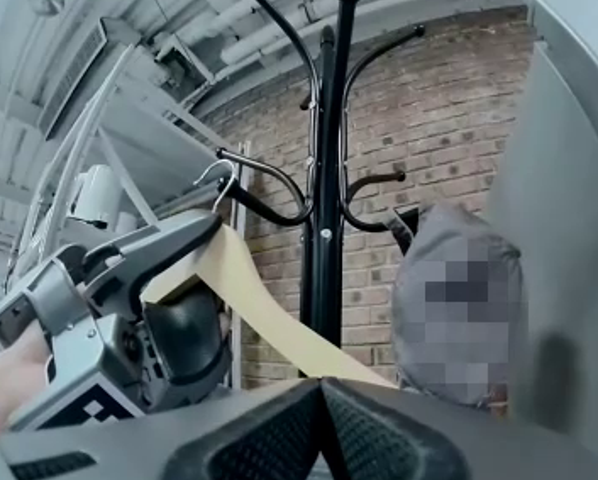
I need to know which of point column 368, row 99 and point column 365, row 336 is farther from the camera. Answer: point column 368, row 99
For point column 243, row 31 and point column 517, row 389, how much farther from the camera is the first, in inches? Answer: 31.4 inches
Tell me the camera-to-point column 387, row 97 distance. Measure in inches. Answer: 36.0 inches
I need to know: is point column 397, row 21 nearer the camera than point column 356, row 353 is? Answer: no
